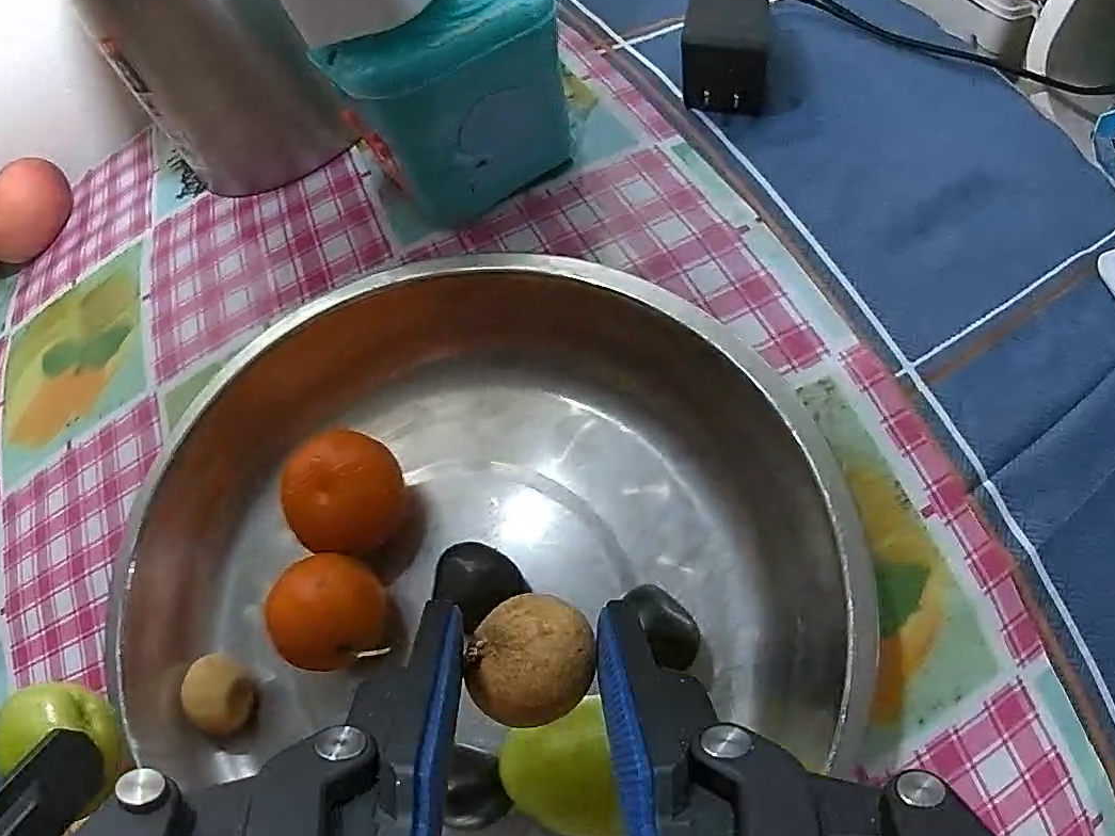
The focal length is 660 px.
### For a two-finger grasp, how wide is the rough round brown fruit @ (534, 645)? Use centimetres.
About 2.2 cm across.

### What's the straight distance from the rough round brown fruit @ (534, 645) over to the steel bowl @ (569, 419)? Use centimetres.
The distance is about 11.4 cm.

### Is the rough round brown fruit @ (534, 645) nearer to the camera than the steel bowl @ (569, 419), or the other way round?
The rough round brown fruit is closer.

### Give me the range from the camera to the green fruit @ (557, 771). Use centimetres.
Close to 14.3 cm.

